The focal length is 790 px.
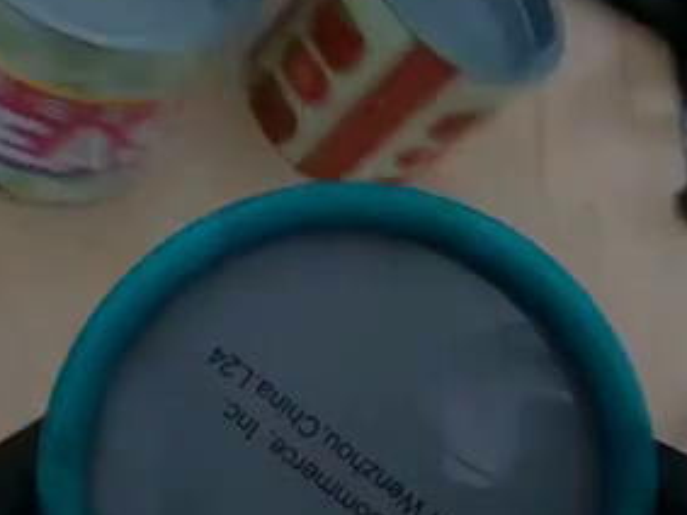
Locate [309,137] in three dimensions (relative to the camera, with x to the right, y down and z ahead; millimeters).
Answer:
(-10, -31, 210)

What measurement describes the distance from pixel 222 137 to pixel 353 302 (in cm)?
13.4

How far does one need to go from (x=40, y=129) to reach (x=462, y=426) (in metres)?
0.11

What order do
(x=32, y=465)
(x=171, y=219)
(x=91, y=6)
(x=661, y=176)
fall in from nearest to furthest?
(x=32, y=465)
(x=91, y=6)
(x=171, y=219)
(x=661, y=176)

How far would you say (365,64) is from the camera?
0.619ft

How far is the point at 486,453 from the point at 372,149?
0.13 meters

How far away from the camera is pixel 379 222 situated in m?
0.08

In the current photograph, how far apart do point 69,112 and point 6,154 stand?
20mm

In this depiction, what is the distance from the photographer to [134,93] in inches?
5.80

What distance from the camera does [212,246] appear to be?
80 mm

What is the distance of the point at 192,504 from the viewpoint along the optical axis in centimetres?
7.9

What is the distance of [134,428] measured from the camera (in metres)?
0.08

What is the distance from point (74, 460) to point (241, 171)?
0.14 m

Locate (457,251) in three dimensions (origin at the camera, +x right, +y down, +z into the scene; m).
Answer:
(0.012, 0.000, 0.084)

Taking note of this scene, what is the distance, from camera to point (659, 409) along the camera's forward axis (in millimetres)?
499

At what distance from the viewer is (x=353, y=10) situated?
0.605 feet

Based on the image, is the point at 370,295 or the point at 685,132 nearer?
the point at 370,295

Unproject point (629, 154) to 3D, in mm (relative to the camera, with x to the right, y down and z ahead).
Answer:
(208, -75, 606)

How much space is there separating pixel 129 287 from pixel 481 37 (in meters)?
0.14

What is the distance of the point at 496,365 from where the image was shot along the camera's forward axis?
8.4 centimetres

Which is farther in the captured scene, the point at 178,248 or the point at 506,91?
the point at 506,91

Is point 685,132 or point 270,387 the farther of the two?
point 685,132

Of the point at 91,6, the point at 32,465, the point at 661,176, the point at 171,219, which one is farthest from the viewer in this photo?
the point at 661,176
